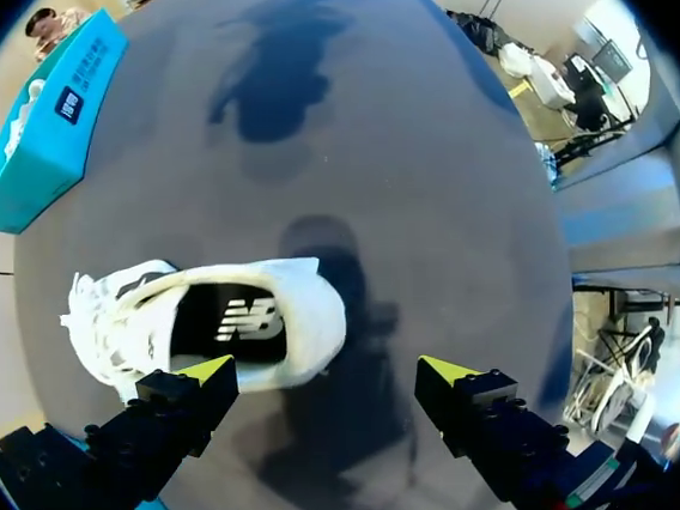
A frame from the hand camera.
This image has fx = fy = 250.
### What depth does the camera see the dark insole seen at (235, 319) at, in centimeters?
16.9 centimeters

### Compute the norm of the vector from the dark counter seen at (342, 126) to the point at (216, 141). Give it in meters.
0.133 meters

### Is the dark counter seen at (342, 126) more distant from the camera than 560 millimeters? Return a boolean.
false

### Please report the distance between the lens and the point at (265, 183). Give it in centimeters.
22.2 centimeters

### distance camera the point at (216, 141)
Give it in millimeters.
224 millimeters

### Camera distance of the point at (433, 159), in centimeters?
23.9 centimeters

